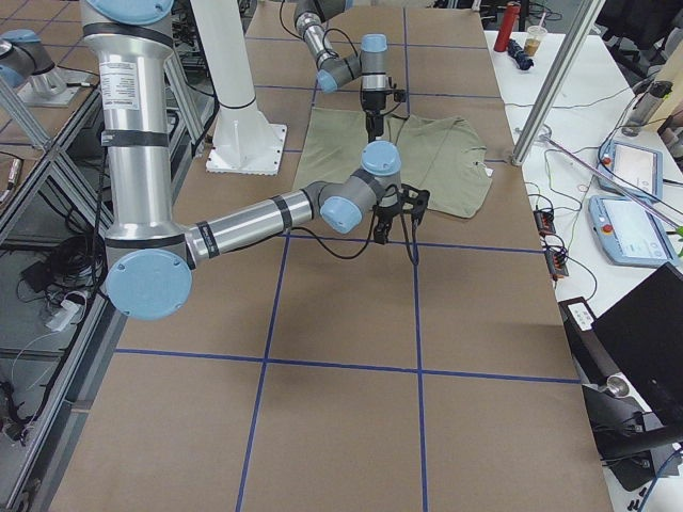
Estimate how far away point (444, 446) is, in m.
0.906
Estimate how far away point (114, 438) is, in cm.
91.4
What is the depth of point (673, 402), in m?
0.859
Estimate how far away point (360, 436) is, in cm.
91.5
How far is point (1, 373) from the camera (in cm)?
171.8
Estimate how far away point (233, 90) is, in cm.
122.0
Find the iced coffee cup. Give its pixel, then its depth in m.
(533, 38), 2.024 m
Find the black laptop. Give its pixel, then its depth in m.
(635, 345), 0.897 m
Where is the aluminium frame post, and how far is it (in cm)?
(586, 16), 102.1 cm
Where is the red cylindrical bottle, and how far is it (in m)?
(508, 24), 1.957 m
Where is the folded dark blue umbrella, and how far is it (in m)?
(515, 50), 2.029 m
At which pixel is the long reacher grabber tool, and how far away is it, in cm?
(545, 136), 168.6 cm
